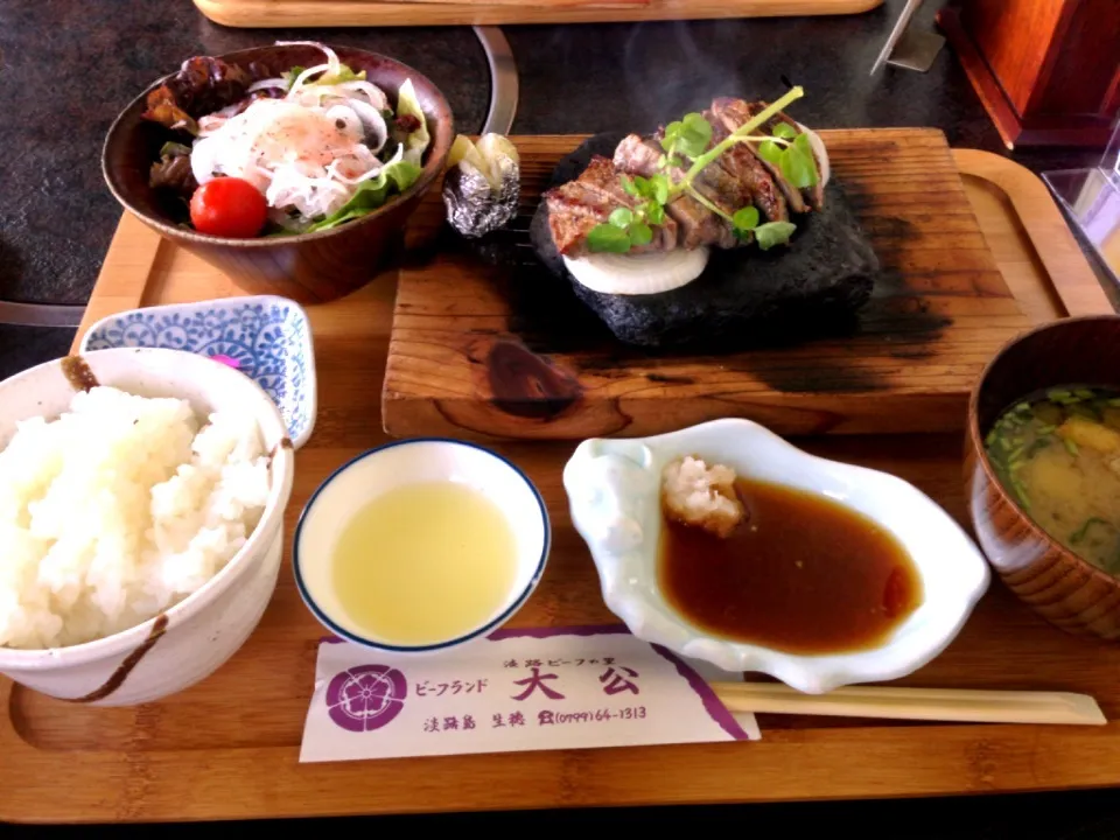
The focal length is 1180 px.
Prompt: How wide does the dark brown bowl located at (294,252) measure (centimeters)? Leave out the unit.
Response: 12.1

Prompt: Hey, how wide's the white bowl with yellow liquid located at (420,545) (centimeters)? Leave out the unit.
Response: 8.1

Prompt: Which is farther away in this picture, the grilled steak located at (681,210) or the wooden chopsticks?
Response: grilled steak

Prompt: Distance of the dark brown bowl located at (294,252) from the lens (centimeters)? Leave out the unit.
Response: 42.3

Prompt: what length is the grilled steak located at (681,210)
I need it in centimeters. Leave out the unit.
Response: 10.1

Prompt: Camera-to-white bowl with yellow liquid located at (420,545) range (centimeters)? Leave out the unit.
Response: 38.0

